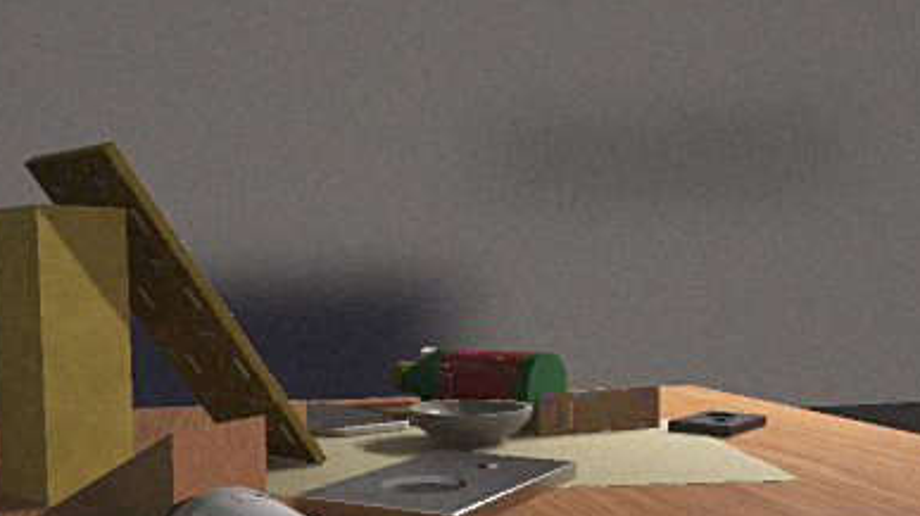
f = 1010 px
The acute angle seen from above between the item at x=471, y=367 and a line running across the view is 38°.
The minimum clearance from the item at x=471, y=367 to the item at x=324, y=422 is 51 millimetres.
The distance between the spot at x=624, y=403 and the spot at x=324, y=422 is 250 millimetres.
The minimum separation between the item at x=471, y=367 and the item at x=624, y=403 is 16 millimetres.
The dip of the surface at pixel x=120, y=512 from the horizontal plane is 90°.
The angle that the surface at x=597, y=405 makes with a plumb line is 0°.
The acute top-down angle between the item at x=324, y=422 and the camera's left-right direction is 54°.
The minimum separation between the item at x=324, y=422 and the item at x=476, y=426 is 34 millimetres.
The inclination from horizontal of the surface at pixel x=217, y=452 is 90°.
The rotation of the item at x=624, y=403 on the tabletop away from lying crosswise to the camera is 23°.
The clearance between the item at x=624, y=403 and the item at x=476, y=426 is 8 millimetres.
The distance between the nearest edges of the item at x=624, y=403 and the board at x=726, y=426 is 15 millimetres.
